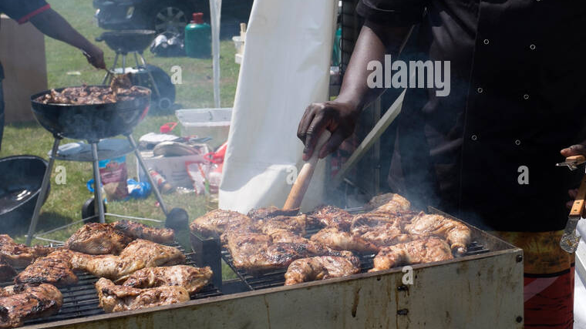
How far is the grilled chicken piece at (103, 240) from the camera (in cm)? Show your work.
Endpoints: (67, 239), (133, 239)
Real size ~ 19.5 cm
Apparent size = 133 - 67 = 66 px
Focal length ~ 790 px
Distance from the camera = focal length * real size / apparent size = 790 * 19.5 / 66 = 233.4 cm
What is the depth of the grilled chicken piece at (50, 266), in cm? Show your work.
Endpoints: (15, 279), (71, 265)
Real size ~ 15.7 cm
Apparent size = sqrt((71 - 15)**2 + (279 - 265)**2) = 58 px
Distance from the camera = focal length * real size / apparent size = 790 * 15.7 / 58 = 213.8 cm
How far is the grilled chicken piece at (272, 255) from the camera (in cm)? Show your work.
Endpoints: (230, 257), (330, 250)
Real size ~ 28.0 cm
Apparent size = sqrt((330 - 230)**2 + (257 - 250)**2) = 100 px
Distance from the camera = focal length * real size / apparent size = 790 * 28.0 / 100 = 221.2 cm
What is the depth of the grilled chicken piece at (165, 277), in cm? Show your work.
Endpoints: (124, 277), (208, 284)
Real size ~ 21.9 cm
Apparent size = sqrt((208 - 124)**2 + (284 - 277)**2) = 84 px
Distance from the camera = focal length * real size / apparent size = 790 * 21.9 / 84 = 206.0 cm
